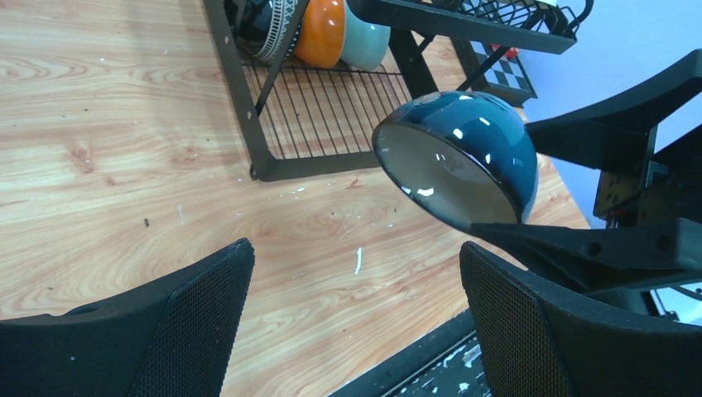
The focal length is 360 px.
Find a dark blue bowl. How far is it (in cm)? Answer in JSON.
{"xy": [452, 142], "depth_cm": 20.3}
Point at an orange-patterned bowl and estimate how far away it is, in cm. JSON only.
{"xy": [320, 43], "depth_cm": 42.4}
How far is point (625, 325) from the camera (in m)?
0.064
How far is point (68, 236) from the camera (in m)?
0.290
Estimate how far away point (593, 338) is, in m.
0.065
